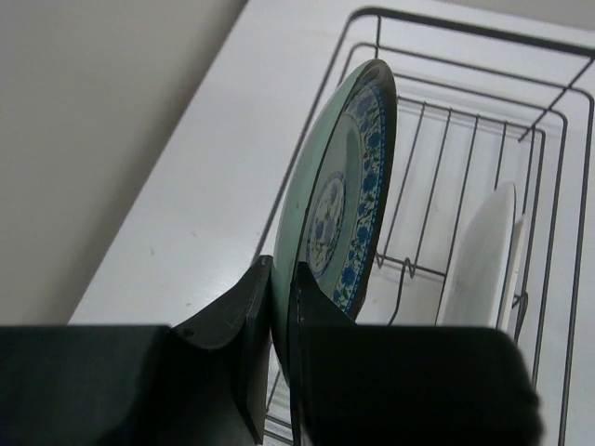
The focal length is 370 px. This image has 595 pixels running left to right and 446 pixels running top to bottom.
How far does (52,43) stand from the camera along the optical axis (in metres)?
0.290

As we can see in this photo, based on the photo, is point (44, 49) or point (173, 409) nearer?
point (173, 409)

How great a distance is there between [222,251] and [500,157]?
323 mm

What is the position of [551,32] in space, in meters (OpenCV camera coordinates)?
(0.327, -0.249, 0.465)

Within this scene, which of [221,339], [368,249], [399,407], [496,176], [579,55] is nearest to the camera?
[399,407]

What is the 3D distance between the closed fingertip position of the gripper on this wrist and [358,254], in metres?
0.084

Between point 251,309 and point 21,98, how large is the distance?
0.302m

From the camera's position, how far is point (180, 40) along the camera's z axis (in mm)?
444

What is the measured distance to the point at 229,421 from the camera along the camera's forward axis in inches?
2.43

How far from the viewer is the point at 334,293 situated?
20.9 centimetres

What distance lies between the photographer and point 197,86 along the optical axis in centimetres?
48.0

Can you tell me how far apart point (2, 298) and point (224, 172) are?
0.786 feet

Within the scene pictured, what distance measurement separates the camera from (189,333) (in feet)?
0.233

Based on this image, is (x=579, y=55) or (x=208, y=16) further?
(x=208, y=16)

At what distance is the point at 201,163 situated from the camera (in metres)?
0.427

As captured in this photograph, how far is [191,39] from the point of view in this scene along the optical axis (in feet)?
1.517

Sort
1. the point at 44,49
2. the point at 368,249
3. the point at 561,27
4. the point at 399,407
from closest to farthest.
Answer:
the point at 399,407 < the point at 368,249 < the point at 44,49 < the point at 561,27

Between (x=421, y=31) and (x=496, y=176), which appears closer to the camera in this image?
(x=496, y=176)

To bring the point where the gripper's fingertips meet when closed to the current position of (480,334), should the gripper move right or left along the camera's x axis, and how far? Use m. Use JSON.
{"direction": "right", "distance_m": 0.023}

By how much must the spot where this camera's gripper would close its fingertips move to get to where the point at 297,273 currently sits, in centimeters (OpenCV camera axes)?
(0.6, -0.1, -2.6)

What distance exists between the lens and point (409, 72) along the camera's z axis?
455 mm

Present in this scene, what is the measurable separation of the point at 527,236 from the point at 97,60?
0.457m

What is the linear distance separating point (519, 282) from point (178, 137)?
0.407m

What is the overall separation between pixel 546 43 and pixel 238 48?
1.146 ft

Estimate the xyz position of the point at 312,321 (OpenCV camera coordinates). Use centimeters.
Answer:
(0.3, 2.2, 8.2)

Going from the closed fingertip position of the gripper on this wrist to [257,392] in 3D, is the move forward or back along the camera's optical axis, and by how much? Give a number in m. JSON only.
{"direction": "back", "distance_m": 0.069}

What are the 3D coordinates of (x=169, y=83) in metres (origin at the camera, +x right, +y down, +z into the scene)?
(-0.157, -0.176, 0.446)
